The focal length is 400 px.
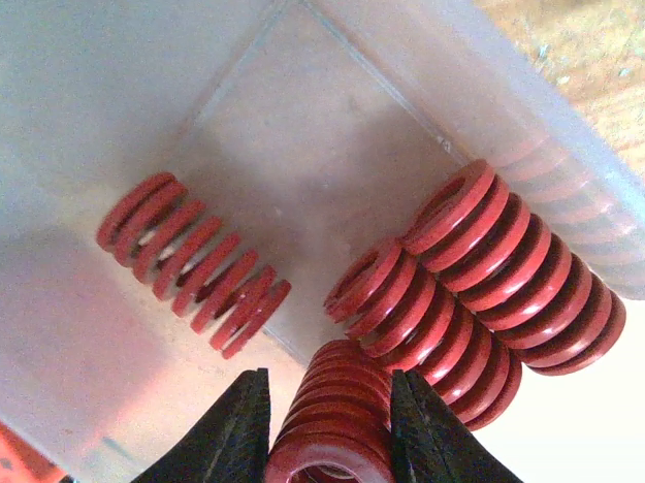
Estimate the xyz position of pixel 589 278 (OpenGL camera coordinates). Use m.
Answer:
(0.062, -0.009, -0.092)

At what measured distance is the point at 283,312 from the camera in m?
0.143

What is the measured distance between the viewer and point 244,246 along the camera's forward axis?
0.138 metres

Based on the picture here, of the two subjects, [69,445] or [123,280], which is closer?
[69,445]

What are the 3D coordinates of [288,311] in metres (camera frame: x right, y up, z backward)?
(-0.012, -0.025, -0.143)

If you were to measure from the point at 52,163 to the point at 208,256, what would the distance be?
8.1 cm

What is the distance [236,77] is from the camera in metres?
0.121

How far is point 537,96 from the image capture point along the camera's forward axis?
0.353 ft

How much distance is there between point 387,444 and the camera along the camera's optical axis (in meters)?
0.081

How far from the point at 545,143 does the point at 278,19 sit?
3.26 inches

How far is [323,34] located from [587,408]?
0.480 ft

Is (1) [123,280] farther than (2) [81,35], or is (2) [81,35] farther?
(1) [123,280]

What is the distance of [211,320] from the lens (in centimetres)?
11.0

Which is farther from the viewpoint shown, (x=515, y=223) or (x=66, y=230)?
(x=66, y=230)

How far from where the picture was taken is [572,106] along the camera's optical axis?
4.20 inches

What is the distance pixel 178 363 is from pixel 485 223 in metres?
0.129

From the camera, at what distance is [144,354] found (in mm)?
161
